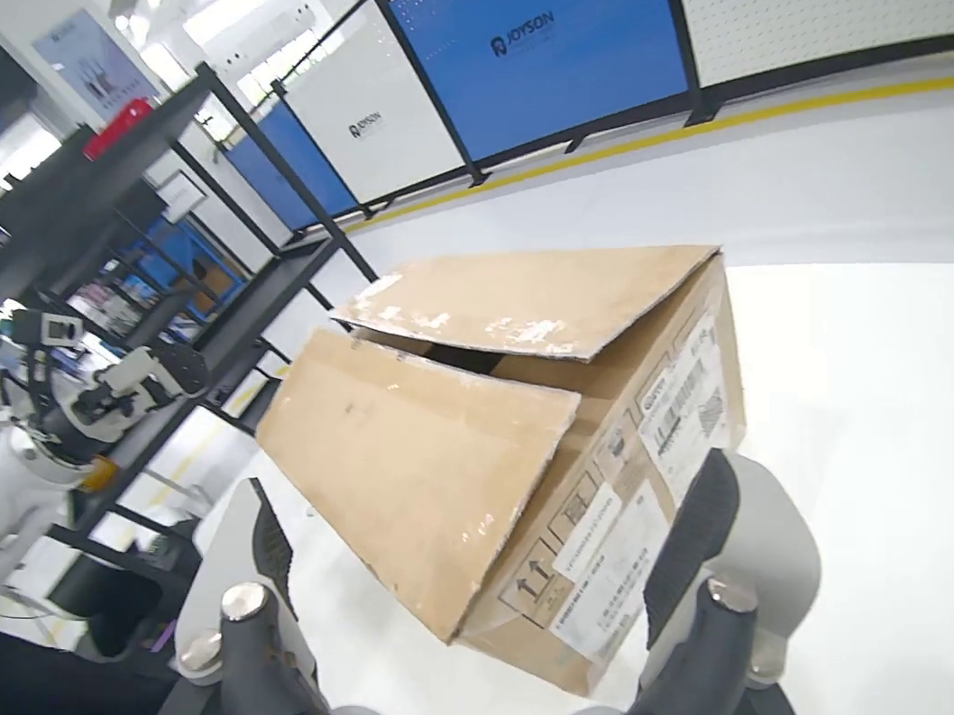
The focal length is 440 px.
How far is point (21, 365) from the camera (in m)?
0.41
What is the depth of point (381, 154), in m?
3.10
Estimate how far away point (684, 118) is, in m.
2.12
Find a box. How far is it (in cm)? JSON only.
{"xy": [511, 426], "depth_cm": 21.1}
